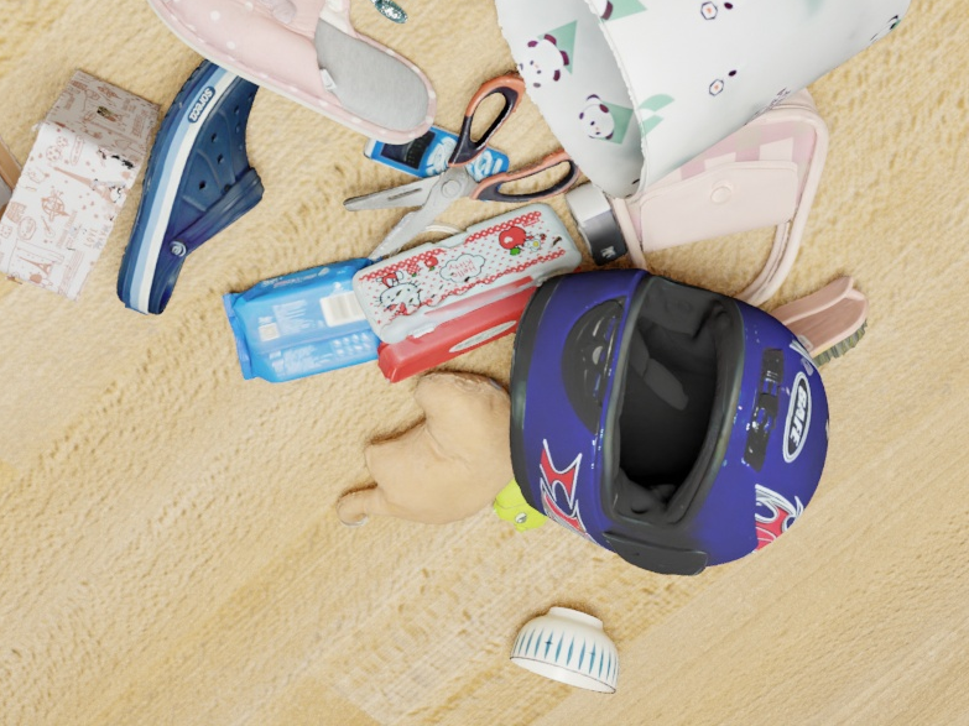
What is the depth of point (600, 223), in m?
1.004
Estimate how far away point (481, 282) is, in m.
0.981
